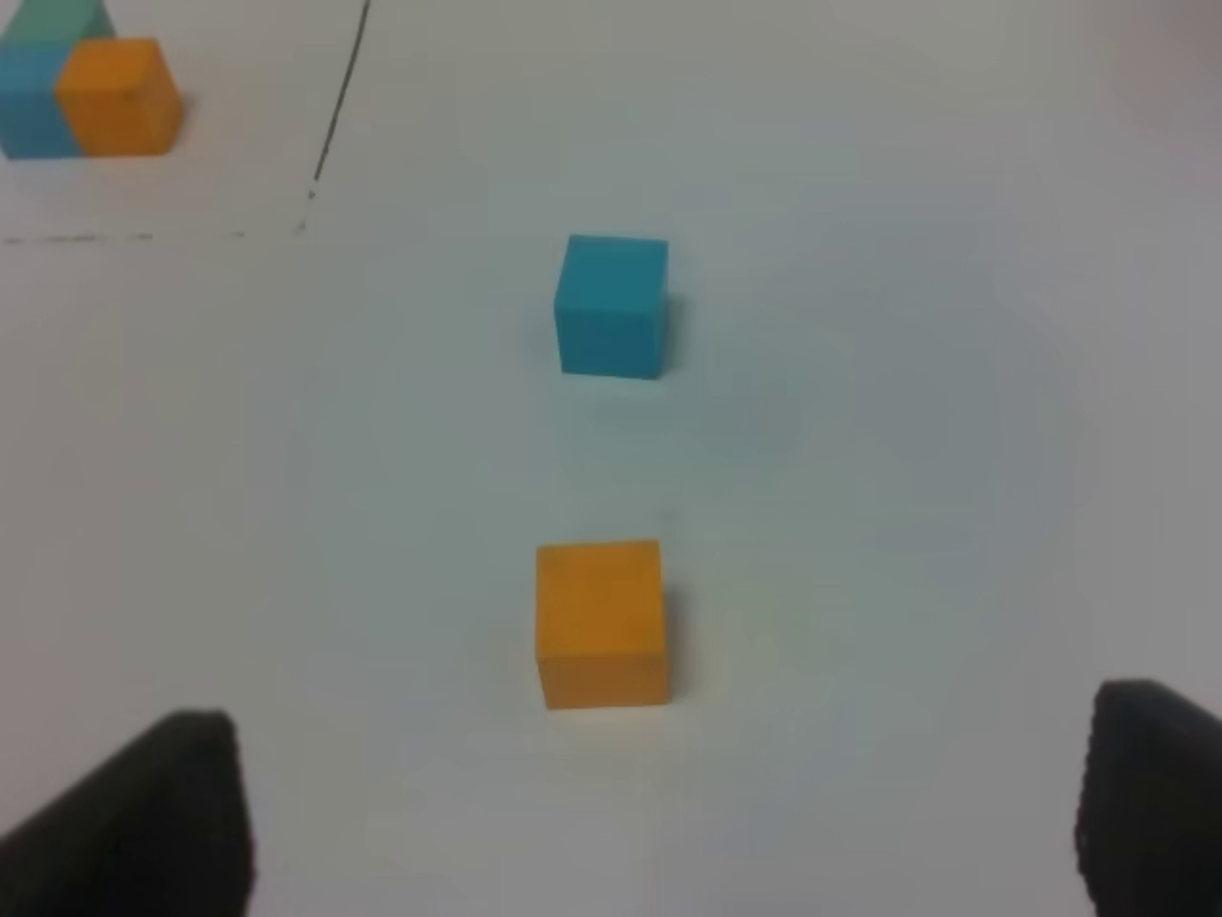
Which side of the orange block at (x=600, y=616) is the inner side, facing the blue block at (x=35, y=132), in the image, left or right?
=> left
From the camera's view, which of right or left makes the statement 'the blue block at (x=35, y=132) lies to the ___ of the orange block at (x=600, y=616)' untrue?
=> right
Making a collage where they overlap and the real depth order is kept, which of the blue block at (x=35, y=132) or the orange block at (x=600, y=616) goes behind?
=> the blue block
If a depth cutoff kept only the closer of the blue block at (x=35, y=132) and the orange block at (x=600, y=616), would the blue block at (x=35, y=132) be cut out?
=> yes
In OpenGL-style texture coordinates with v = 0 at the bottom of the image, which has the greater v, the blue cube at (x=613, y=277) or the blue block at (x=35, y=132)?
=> the blue block
